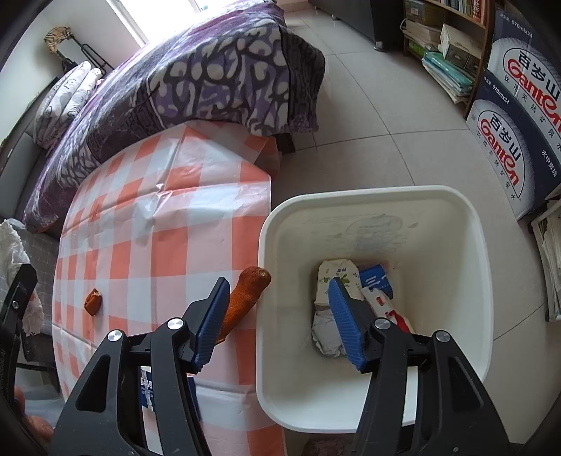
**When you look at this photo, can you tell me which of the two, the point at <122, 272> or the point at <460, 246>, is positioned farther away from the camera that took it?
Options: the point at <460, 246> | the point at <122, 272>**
the point at <122, 272>

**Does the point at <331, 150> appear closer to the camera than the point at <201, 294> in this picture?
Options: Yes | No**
No

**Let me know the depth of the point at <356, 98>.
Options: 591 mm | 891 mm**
591 mm

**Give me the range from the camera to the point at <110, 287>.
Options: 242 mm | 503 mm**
242 mm

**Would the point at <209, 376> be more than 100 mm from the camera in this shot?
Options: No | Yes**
Yes

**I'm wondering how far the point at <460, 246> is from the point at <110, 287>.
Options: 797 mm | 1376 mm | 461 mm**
461 mm

